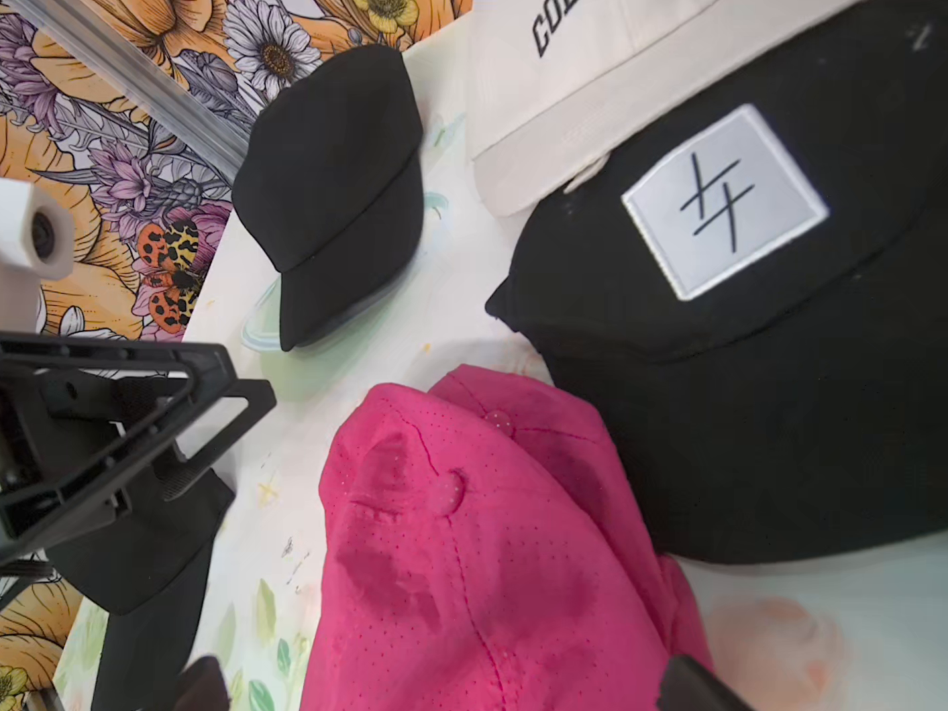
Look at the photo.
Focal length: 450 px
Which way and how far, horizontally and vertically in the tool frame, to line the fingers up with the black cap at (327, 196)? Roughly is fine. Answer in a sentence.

Shift 4 inches left and 3 inches up.

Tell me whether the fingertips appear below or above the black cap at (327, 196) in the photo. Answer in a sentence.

In the photo, the fingertips are below the black cap at (327, 196).

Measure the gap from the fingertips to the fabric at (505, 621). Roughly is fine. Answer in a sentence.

It measures 2 inches.

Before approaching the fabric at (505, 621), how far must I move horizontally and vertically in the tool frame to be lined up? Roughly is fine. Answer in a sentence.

Move the gripper 1 inch right and 1 inch down.

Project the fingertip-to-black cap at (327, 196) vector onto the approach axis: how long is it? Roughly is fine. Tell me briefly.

About 14 inches, forward only.

